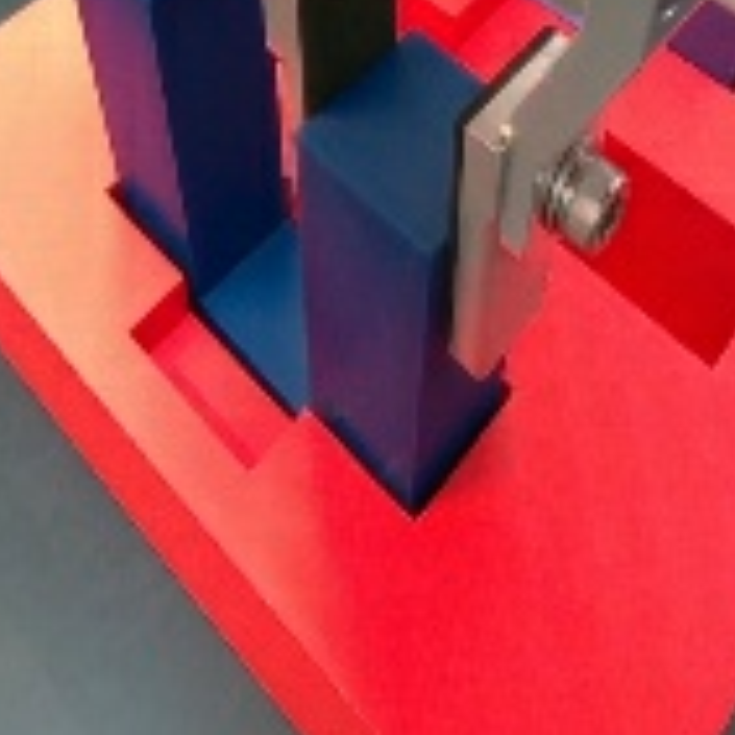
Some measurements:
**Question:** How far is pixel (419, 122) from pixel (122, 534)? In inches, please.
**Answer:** approximately 5.0 inches

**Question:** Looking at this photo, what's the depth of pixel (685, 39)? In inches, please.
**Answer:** approximately 9.0 inches

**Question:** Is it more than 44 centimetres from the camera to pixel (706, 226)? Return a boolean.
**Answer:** false

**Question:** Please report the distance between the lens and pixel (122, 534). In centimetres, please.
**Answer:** approximately 22.3 centimetres

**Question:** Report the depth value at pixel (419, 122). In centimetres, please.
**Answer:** approximately 14.5 centimetres

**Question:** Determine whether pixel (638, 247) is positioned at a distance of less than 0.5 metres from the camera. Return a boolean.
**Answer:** true

